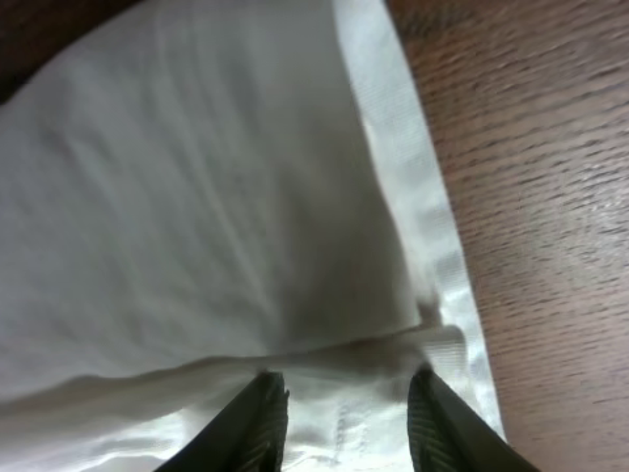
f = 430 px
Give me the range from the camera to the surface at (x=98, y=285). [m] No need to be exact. roughly 0.09 meters
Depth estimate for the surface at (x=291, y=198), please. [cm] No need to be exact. roughly 9 centimeters
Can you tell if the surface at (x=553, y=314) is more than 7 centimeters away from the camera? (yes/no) yes
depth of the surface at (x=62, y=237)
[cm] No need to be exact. roughly 9 centimeters
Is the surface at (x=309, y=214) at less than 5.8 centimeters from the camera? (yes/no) no
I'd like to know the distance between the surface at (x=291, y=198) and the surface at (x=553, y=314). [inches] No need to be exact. roughly 3 inches
